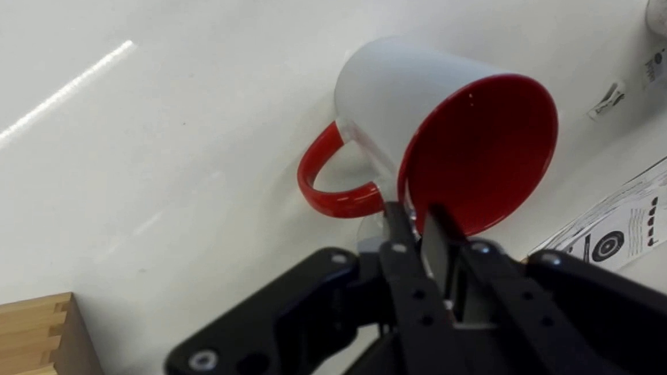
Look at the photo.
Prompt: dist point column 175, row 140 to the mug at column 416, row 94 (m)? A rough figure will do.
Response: 0.15

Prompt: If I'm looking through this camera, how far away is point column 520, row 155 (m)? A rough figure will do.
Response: 0.23

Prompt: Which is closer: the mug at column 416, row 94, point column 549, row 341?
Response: point column 549, row 341

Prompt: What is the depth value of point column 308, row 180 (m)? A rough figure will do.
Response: 0.24

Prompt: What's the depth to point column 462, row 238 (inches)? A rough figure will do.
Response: 5

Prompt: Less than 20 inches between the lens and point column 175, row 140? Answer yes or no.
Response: yes

